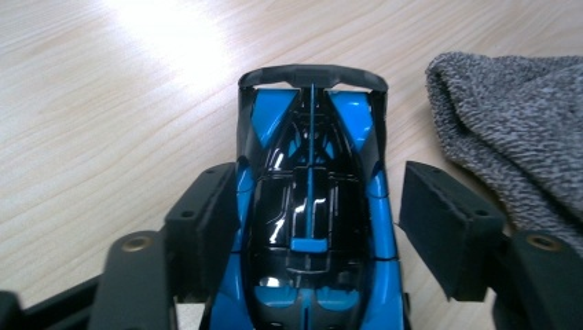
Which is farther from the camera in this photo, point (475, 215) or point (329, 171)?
point (329, 171)

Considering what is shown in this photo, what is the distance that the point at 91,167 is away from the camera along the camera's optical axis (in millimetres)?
153

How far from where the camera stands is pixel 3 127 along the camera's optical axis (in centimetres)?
16.7

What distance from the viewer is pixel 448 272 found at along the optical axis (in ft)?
0.226

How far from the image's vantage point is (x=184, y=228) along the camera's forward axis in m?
0.065

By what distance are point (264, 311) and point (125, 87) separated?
0.167m

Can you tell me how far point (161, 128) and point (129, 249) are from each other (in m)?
0.118

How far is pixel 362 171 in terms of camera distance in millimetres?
99

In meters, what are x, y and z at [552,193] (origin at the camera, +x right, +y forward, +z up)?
(0.104, 0.118, -0.011)

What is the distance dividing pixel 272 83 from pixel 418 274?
10.1 centimetres

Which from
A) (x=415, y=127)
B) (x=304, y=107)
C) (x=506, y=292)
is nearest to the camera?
(x=506, y=292)

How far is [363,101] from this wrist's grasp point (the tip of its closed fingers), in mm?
40

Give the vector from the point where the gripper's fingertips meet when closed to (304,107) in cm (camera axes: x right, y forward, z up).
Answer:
(-0.5, 0.0, 2.9)

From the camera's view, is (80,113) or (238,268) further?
(80,113)

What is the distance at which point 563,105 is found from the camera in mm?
128

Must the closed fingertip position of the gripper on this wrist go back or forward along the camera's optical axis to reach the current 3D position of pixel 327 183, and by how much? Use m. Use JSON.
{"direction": "back", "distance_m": 0.020}

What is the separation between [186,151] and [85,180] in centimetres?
5.1

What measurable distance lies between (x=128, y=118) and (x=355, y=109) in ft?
0.426

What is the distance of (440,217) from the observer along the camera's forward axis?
7.3 centimetres

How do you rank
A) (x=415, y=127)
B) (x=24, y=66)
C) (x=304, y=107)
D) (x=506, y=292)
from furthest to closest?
1. (x=24, y=66)
2. (x=415, y=127)
3. (x=304, y=107)
4. (x=506, y=292)

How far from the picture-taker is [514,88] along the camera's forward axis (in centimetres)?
14.3

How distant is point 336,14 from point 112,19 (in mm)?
170

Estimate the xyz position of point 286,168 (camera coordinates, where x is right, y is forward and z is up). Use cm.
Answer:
(-0.2, 9.7, -0.1)

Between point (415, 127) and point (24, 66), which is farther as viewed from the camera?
point (24, 66)

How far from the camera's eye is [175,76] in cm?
19.0

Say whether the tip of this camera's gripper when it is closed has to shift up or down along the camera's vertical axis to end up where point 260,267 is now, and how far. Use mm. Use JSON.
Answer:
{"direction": "down", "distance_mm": 21}

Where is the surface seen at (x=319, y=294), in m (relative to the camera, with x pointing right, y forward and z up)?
(0.008, 0.081, -0.035)
